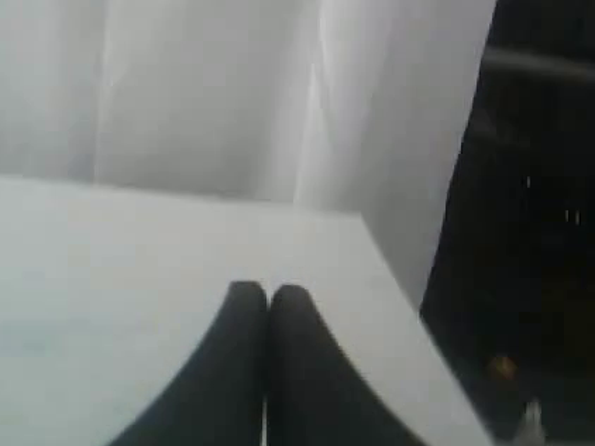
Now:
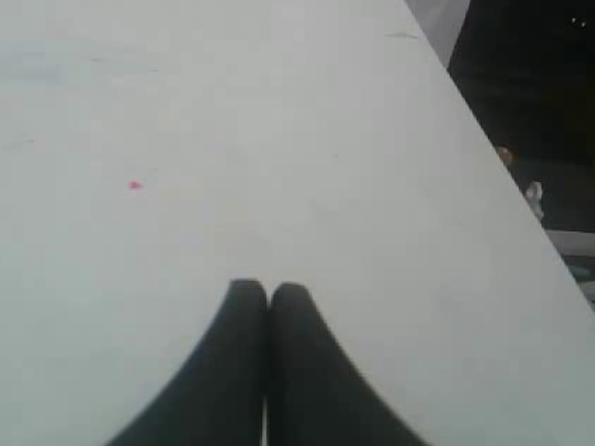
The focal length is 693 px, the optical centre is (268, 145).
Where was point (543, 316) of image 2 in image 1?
out of view
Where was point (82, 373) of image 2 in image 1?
out of view
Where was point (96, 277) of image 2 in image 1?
out of view
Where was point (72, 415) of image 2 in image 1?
out of view
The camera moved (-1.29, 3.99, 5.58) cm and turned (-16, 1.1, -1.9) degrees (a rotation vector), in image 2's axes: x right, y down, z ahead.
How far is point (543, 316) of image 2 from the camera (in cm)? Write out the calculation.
In image 1: out of view, so can't triangulate
Depth by eye ≈ 35.7 cm
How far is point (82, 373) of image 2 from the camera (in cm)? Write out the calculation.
In image 1: out of view, so can't triangulate
Depth by eye ≈ 28.7 cm
